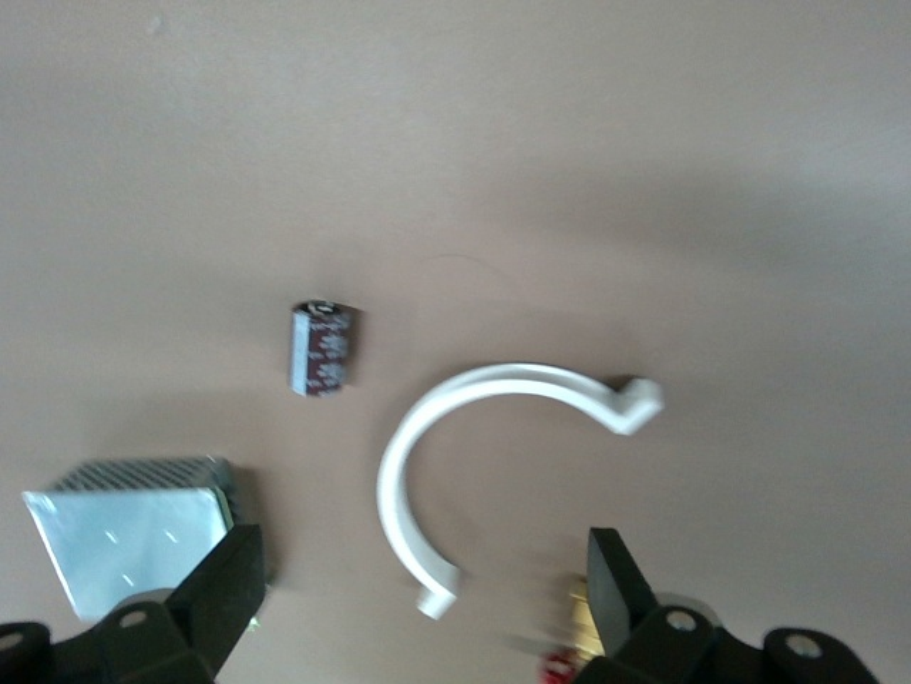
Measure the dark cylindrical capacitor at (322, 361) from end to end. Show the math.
Physical size ~ 5.3 cm
Edges: (320, 397), (326, 302)
Size in pixels = sqrt((326 - 320)**2 + (397 - 302)**2) = 95 px
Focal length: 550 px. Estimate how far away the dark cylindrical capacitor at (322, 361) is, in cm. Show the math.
Distance = focal length * physical size / size in pixels = 550 * 5.3 / 95 = 30.7 cm
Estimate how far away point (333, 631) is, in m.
0.393
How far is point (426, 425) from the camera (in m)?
0.305
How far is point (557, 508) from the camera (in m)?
0.336
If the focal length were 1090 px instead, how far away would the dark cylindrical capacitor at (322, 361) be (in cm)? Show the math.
Distance = focal length * physical size / size in pixels = 1090 * 5.3 / 95 = 60.8 cm
